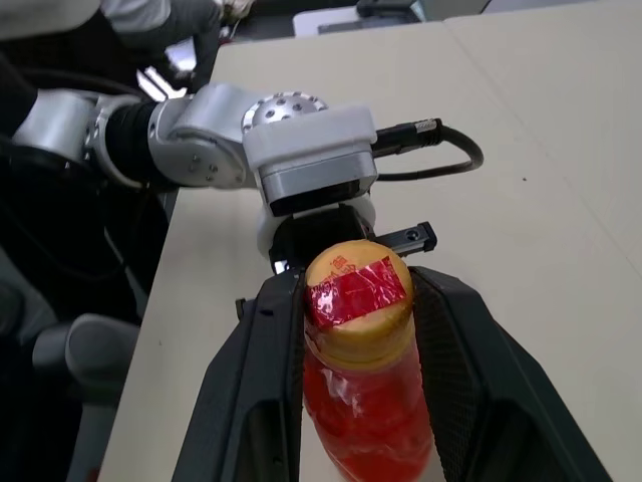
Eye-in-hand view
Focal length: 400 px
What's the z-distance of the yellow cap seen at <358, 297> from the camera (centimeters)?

Roughly 9.2 cm from the viewpoint.

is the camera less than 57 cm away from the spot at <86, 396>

Yes

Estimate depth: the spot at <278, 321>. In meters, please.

Close to 0.072 m.

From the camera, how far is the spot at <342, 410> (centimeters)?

About 11.5 cm.

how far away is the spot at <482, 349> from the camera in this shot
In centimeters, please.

It's about 6.6 cm away.

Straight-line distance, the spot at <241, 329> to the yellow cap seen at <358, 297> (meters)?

About 0.031 m, straight-line.

